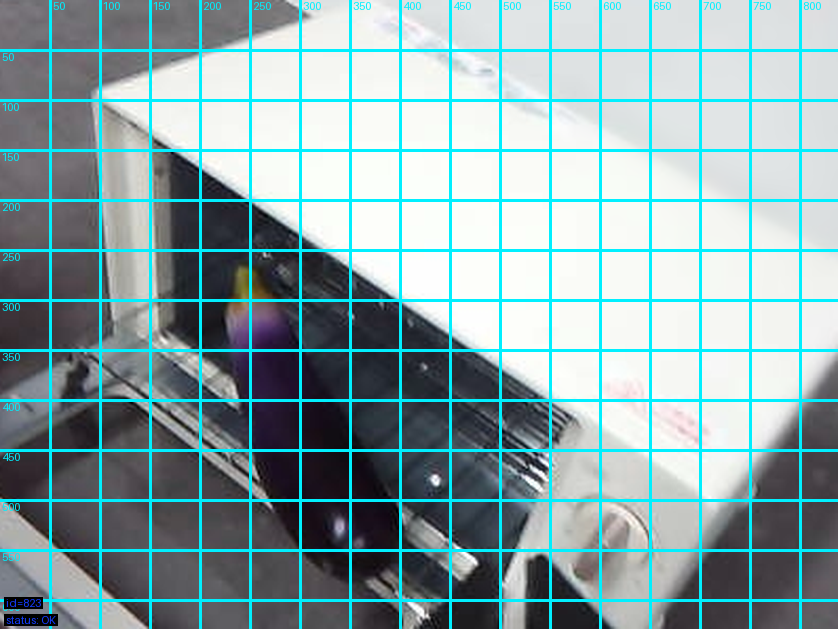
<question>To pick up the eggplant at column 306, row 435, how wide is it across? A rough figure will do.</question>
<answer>Around 5 centimetres</answer>
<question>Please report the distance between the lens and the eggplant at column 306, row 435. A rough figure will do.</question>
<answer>Around 45 centimetres</answer>
